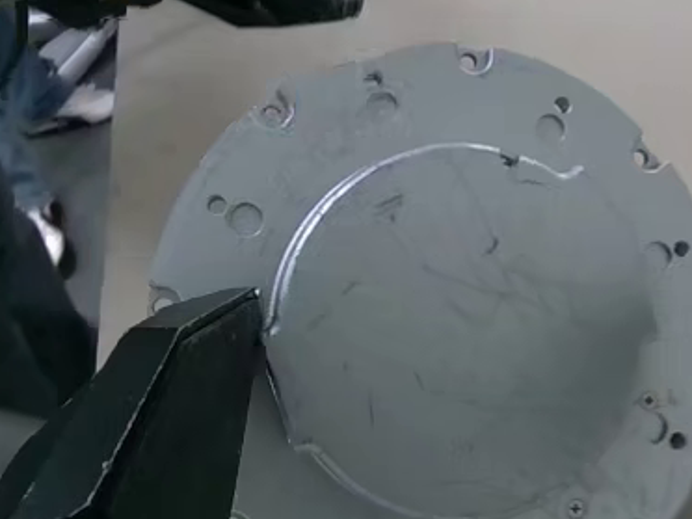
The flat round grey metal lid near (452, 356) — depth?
Maybe 10.4 cm.
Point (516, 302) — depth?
Maybe 10.4 cm.
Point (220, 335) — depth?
Maybe 8.6 cm.
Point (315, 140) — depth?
Maybe 10.8 cm.
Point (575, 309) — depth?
Maybe 10.5 cm.
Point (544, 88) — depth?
Maybe 11.1 cm.
